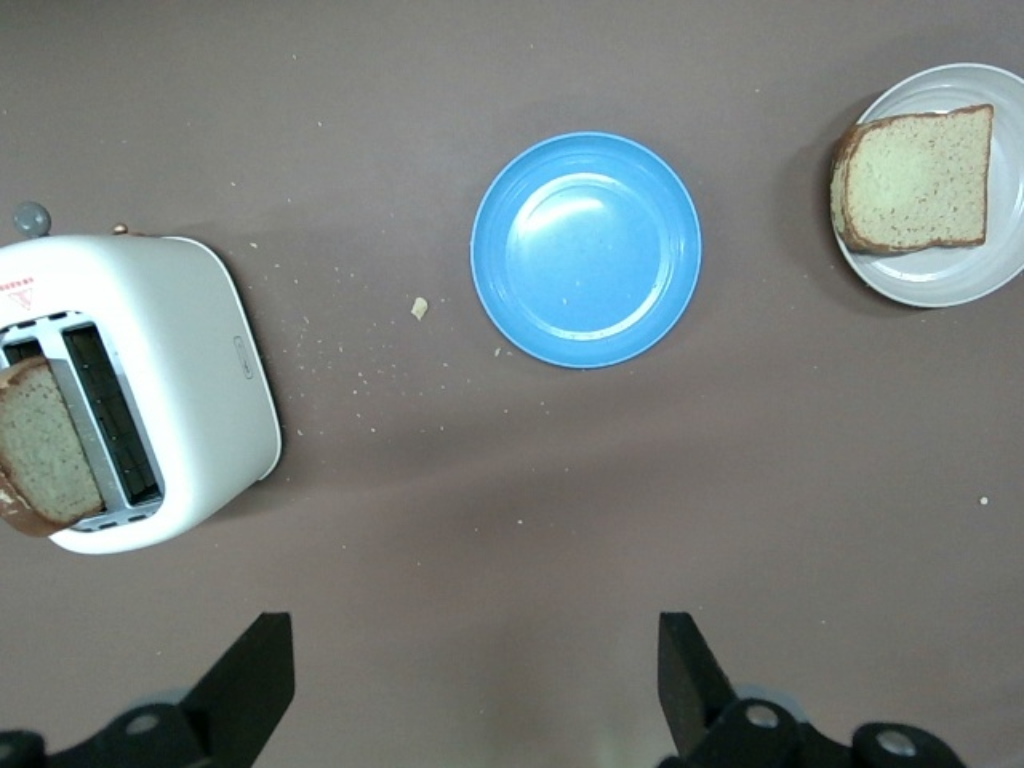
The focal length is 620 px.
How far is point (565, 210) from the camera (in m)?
0.541
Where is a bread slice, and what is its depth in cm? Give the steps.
Location: (908, 172)
Endpoints: (907, 116), (920, 248)
Size in the image = sqrt((920 - 907)^2 + (248 - 116)^2) = 133 px
Actual size ≈ 10.8 cm
Depth = focal length * actual size / size in the image = 620 * 10.8 / 133 = 50.3 cm
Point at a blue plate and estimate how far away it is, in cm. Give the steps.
Location: (584, 248)
Endpoints: (585, 133), (585, 367)
Size in the image = 367 - 133 = 234 px
Actual size ≈ 19.9 cm
Depth = focal length * actual size / size in the image = 620 * 19.9 / 234 = 52.7 cm
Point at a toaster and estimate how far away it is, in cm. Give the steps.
Location: (136, 320)
Endpoints: (93, 235), (181, 531)
Size in the image = sqrt((181 - 93)^2 + (531 - 235)^2) = 309 px
Actual size ≈ 21.1 cm
Depth = focal length * actual size / size in the image = 620 * 21.1 / 309 = 42.3 cm
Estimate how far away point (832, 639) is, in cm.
63.1
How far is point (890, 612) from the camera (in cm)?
62.5
